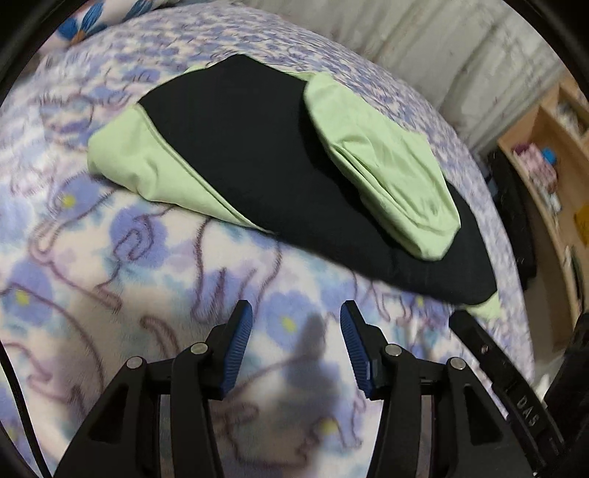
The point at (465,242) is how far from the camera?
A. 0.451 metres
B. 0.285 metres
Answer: B. 0.285 metres
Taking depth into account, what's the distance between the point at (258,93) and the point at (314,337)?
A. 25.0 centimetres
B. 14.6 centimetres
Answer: A. 25.0 centimetres
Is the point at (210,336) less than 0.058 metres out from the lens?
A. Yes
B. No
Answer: B. No
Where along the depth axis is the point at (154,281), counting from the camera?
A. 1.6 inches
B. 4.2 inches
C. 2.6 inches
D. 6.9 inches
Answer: B. 4.2 inches
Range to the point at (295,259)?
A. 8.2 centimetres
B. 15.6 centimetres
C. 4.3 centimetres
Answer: B. 15.6 centimetres
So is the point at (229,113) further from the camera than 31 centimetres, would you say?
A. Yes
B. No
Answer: B. No
